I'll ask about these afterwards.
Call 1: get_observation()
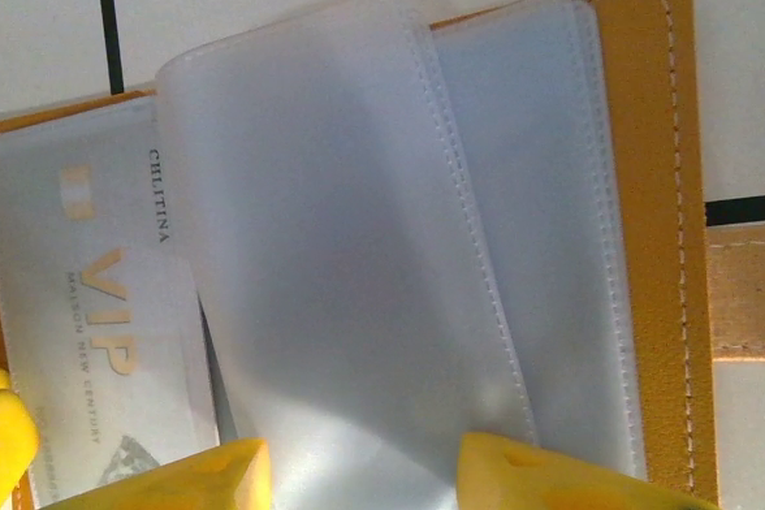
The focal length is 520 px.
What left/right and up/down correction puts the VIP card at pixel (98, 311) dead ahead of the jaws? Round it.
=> left 0.06 meters, up 0.01 meters
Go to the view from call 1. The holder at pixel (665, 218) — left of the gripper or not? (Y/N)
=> N
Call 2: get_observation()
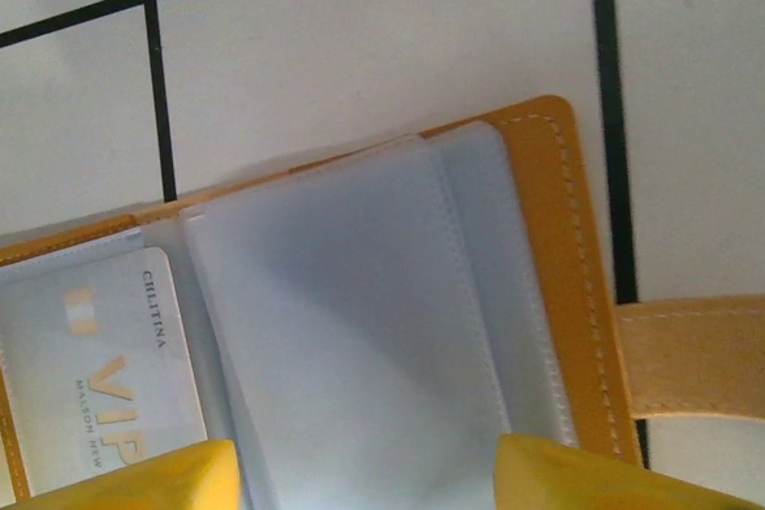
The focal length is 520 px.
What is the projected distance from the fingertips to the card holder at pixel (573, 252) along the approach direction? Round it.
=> 0.02 meters
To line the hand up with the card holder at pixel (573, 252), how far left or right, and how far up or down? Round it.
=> right 0.04 meters, up 0.03 meters
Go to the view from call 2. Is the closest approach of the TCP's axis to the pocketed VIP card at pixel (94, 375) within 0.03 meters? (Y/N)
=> N
